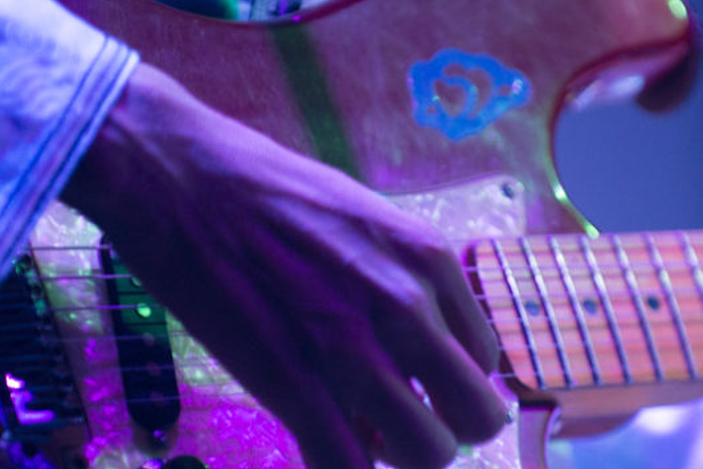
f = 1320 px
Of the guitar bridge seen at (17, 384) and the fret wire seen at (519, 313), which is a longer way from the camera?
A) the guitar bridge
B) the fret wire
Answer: B) the fret wire
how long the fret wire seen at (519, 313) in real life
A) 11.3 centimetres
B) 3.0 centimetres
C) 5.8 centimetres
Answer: C) 5.8 centimetres
